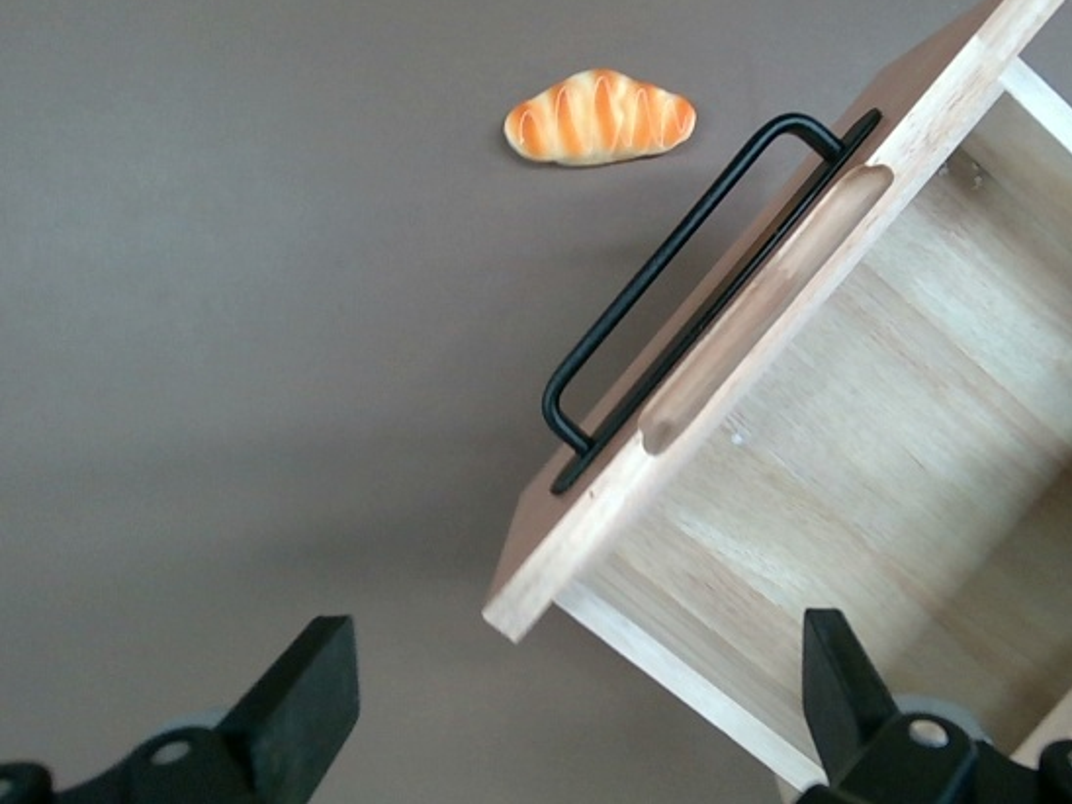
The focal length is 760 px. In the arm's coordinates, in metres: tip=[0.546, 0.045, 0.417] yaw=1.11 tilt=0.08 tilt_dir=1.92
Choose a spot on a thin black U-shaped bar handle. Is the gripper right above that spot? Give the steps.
Thin black U-shaped bar handle: at (836, 149)
Going straight down, the gripper lands at: (581, 443)
Gap right in the image ≈ 0.105 m
Gap up in the image ≈ 0.114 m
Image right, in the arm's axes = (cos(yaw), sin(yaw)) = (cos(1.11), sin(1.11)) = (0.445, 0.896)
Image up, in the arm's axes = (-sin(yaw), cos(yaw)) = (-0.896, 0.445)
Move = gap right × image right + gap up × image up = 0.105 × (0.445, 0.896) + 0.114 × (-0.896, 0.445) = (-0.055, 0.145) m
New position = tip + move = (0.546, 0.045) + (-0.055, 0.145) = (0.491, 0.190) m
Length of the move = √((-0.055)² + 0.145²) = 0.155 m
Lined up (within 0.02 m)? 0.155 ≥ 0.02, so no
